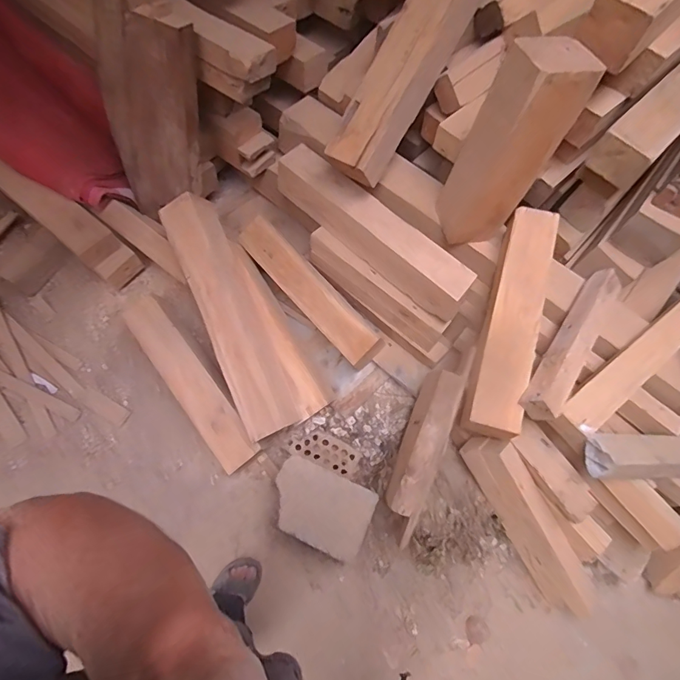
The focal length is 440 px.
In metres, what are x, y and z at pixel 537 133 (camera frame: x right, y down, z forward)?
(0.459, -0.480, 1.021)

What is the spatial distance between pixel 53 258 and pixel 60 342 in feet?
1.253

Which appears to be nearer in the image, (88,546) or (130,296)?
(88,546)

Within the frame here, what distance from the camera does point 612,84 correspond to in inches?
44.80

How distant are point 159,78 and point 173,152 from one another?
0.707 feet

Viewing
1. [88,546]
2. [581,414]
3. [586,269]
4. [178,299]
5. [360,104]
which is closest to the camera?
[88,546]

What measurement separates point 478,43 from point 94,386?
1.736 metres

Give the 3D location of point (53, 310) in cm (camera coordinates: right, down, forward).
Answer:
(-109.0, -11.2, 167.0)

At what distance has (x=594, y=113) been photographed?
116.6 cm

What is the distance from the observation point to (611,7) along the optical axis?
92.9 cm

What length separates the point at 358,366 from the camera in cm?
144.4

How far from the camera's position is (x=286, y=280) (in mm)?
1496

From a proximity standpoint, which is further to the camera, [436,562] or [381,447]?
[381,447]

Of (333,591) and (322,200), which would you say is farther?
(322,200)

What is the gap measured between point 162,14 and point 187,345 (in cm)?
98.7

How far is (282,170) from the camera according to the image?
152.4cm

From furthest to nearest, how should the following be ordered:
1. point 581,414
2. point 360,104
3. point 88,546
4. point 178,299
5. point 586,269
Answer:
1. point 178,299
2. point 586,269
3. point 360,104
4. point 581,414
5. point 88,546

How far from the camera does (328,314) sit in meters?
1.469

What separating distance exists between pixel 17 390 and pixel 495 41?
1990mm

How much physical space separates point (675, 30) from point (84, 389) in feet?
6.576

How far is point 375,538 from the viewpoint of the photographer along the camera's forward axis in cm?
138.0

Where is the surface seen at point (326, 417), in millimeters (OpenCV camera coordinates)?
(-46, 260, 1479)

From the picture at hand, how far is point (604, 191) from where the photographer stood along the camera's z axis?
4.276 feet
